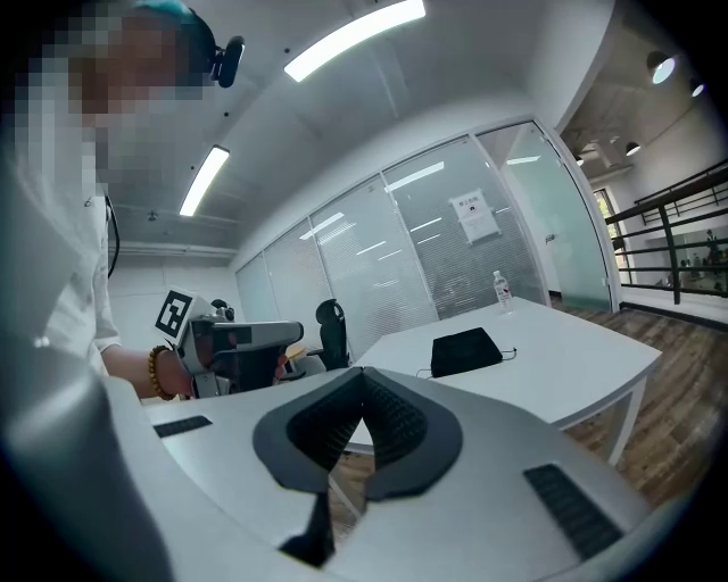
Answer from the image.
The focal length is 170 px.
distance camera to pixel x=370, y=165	182 cm.
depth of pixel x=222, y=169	195 cm.
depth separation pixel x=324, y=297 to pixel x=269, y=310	50 cm.
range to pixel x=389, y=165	170 cm.
